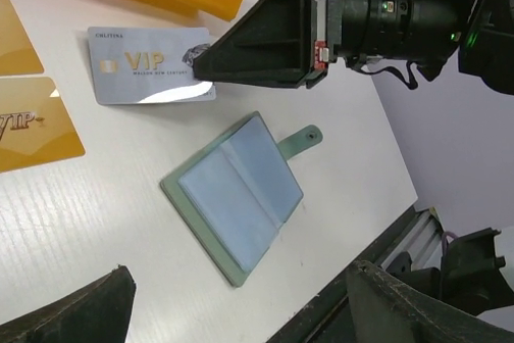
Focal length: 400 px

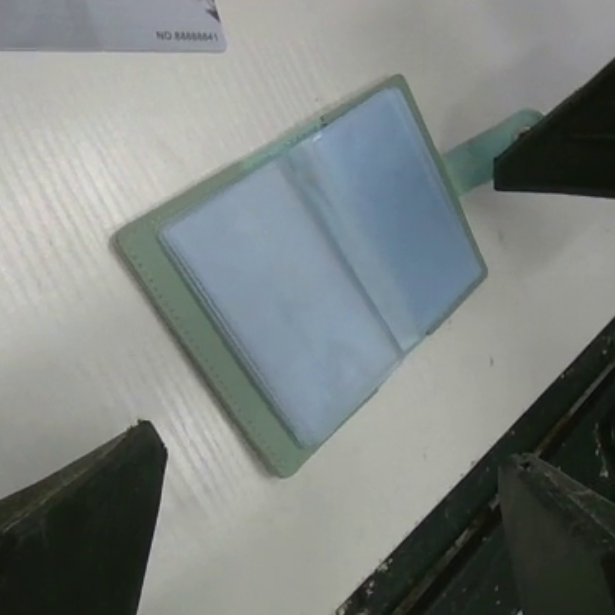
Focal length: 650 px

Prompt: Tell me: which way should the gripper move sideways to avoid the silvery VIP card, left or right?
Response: right

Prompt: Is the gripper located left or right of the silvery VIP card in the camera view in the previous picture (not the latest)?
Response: right

